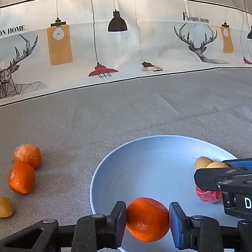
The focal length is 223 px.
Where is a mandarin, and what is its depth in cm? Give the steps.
Position in the image: (147, 219)
Edges: (148, 198), (148, 242)
Apparent size = 242 - 198 = 44 px
Actual size ≈ 2.9 cm
Distance from the camera = focal length · actual size / apparent size = 223 · 2.9 / 44 = 14.7 cm
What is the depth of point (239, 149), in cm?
34.5
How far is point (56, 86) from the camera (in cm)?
47.7
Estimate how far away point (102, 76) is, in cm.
53.0
